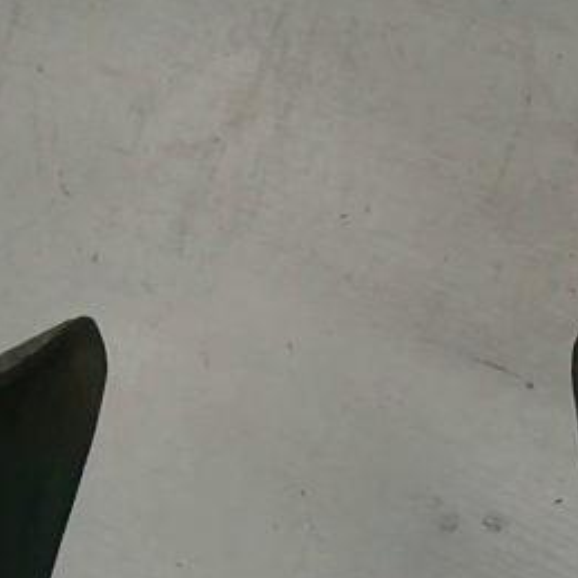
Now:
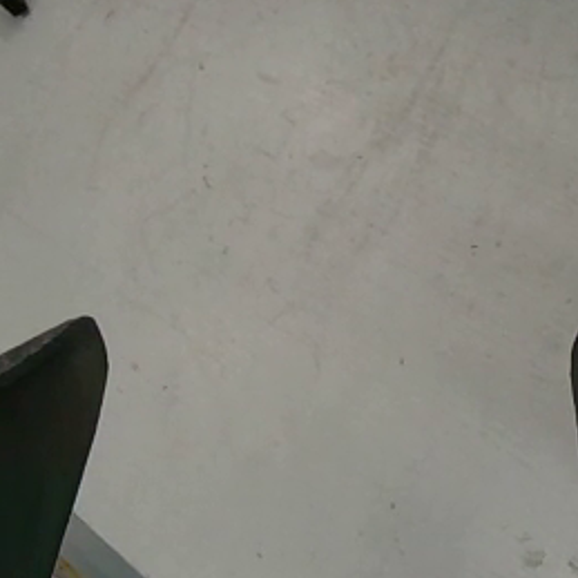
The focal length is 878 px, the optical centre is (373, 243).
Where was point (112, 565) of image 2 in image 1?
out of view
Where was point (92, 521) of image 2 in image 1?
hidden
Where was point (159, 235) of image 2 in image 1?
[25, 252]
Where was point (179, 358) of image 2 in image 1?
hidden
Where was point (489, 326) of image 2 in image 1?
[371, 296]
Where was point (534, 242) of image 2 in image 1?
[403, 202]
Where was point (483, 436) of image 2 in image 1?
[381, 408]
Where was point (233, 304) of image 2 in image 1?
[112, 313]
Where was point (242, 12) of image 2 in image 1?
[72, 4]
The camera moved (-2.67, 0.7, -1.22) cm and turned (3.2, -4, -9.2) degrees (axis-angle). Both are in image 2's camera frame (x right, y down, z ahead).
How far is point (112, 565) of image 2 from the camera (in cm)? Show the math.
Match in image 1: out of view, so can't triangulate
Estimated depth ≈ 37.3 cm
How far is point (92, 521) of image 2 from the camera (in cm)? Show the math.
Match in image 1: hidden, so can't triangulate
Estimated depth ≈ 37.9 cm
